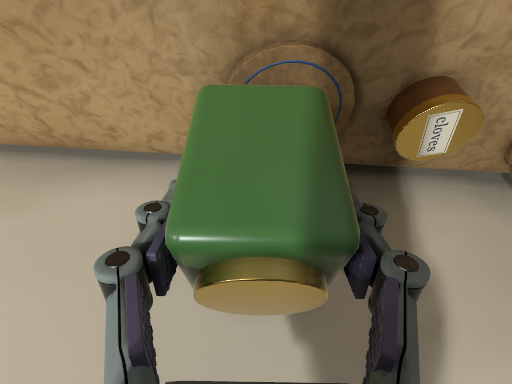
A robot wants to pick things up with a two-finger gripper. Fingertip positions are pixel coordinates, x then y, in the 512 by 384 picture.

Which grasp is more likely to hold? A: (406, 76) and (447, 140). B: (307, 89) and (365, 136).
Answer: A

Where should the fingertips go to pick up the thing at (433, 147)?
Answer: [[375, 139], [486, 81]]

